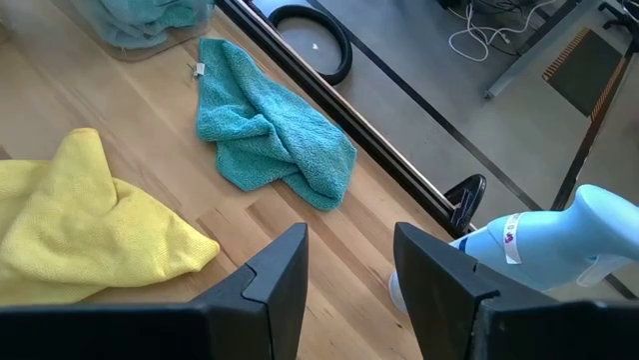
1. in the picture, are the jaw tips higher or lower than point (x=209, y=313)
higher
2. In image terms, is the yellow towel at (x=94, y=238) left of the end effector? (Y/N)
Y
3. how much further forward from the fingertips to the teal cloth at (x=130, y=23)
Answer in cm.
30.5
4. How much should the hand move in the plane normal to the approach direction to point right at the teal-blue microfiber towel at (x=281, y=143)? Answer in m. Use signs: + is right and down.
-0.062, 0.036
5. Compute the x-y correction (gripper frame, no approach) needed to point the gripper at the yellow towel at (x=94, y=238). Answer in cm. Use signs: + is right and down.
-20.6, 8.6
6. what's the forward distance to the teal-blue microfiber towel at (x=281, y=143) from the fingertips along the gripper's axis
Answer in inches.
10.6
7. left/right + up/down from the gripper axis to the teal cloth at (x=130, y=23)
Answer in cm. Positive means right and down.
-23.2, -9.4
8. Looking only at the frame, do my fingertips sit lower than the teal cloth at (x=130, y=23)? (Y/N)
Y
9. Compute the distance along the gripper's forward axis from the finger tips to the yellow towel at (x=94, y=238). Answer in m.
0.140
